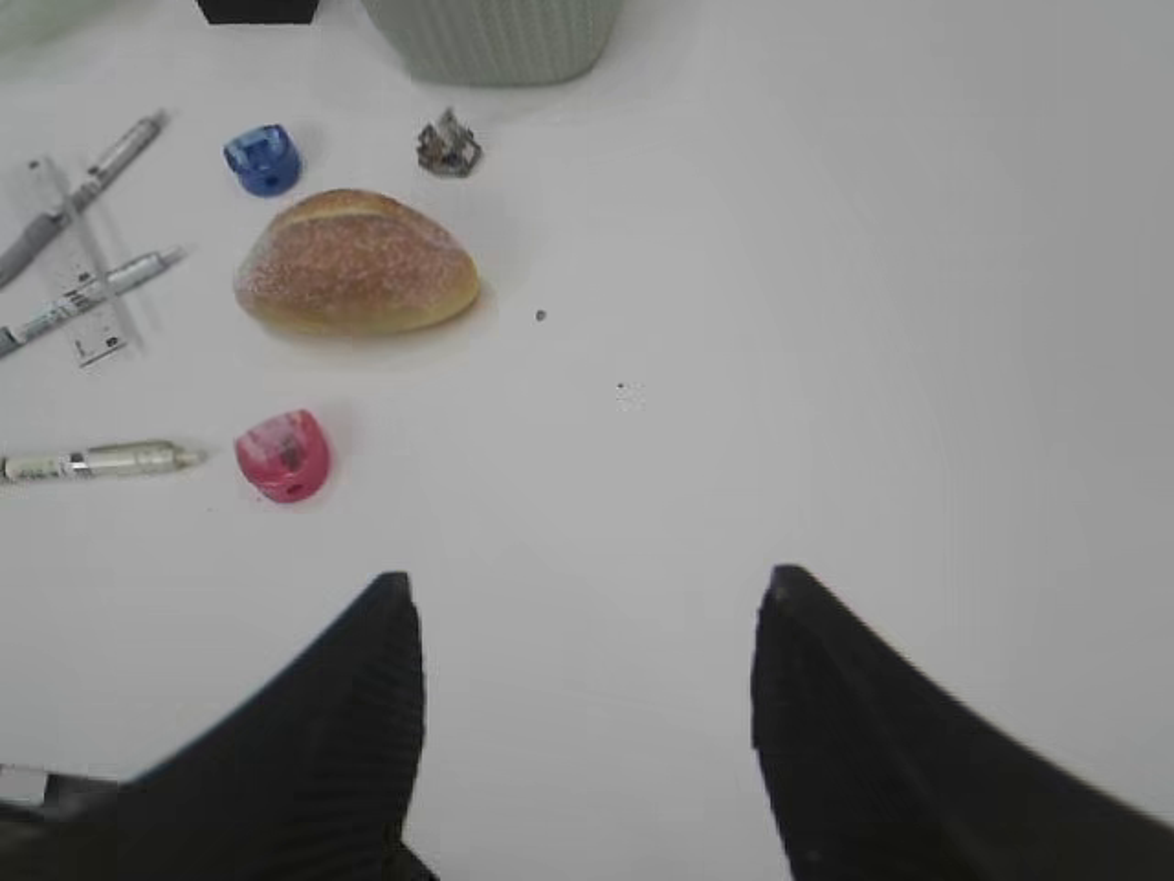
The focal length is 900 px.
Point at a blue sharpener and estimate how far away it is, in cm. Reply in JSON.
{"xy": [263, 156], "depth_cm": 50.1}
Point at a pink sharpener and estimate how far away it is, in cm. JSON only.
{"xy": [283, 457], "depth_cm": 40.7}
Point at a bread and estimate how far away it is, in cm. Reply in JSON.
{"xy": [349, 265], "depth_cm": 40.3}
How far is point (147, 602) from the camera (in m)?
0.40
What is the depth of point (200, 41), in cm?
58.0
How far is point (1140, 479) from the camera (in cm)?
38.1
